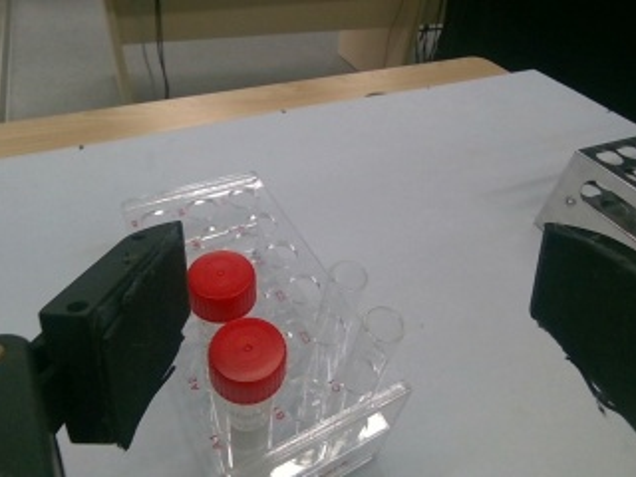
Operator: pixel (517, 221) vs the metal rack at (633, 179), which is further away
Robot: Pixel (517, 221) is the farther one.
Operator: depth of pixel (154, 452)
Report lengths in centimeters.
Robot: About 20.9 centimeters from the camera.
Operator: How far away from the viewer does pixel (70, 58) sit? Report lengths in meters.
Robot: It's 2.031 meters away.
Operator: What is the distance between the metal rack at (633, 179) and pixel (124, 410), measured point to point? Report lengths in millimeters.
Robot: About 340 millimeters apart.
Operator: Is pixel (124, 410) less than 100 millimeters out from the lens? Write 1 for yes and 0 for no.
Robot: 1
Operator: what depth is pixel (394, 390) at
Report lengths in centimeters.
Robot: The depth is 16.8 centimeters.
